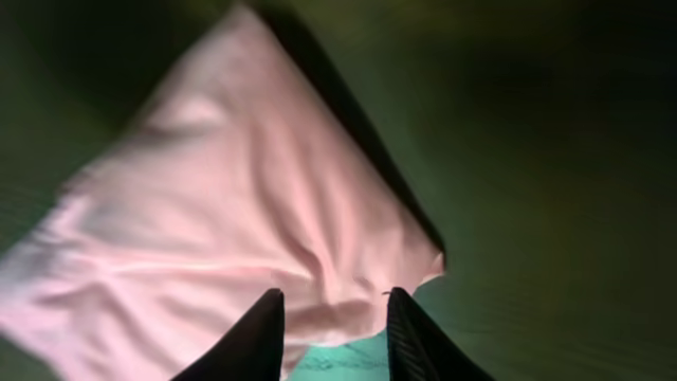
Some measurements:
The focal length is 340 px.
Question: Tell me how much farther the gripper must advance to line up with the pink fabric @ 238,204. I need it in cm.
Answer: 7.9 cm

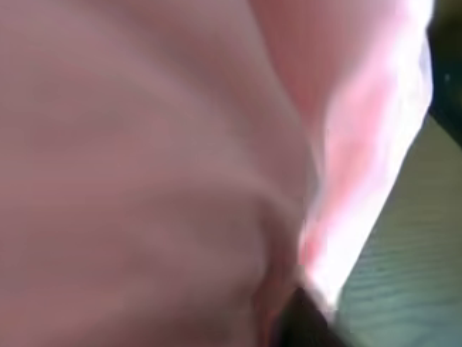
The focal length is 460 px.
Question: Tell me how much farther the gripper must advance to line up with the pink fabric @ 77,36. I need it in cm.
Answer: 5.5 cm

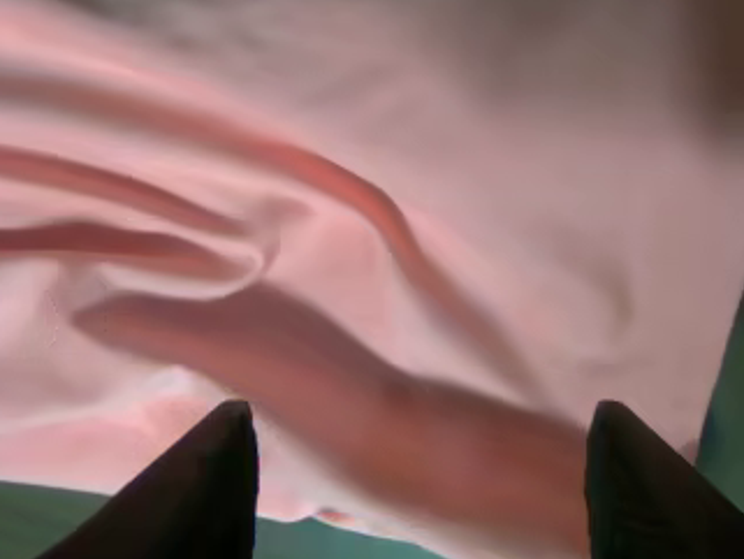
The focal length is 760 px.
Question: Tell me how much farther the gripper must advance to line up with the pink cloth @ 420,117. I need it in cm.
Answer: 7.2 cm

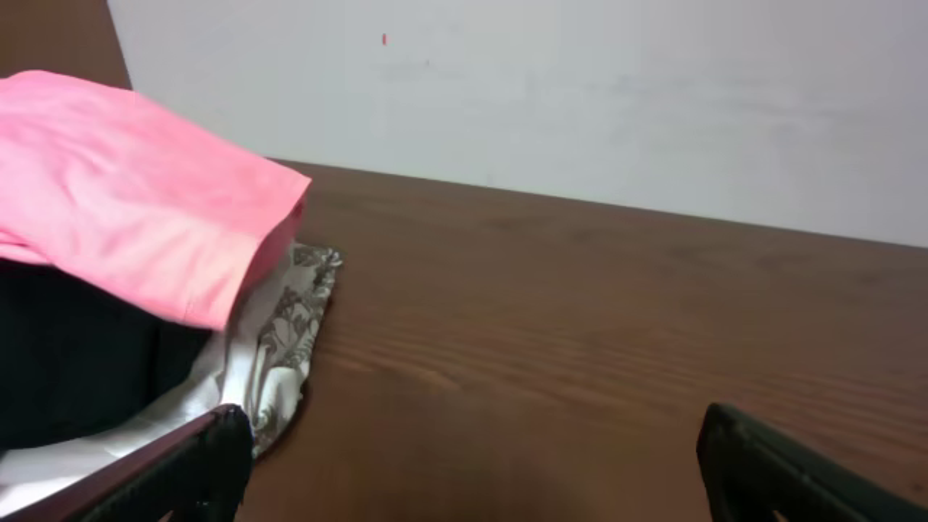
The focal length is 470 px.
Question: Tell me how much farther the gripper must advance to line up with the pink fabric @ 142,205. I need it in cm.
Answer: 14.2 cm

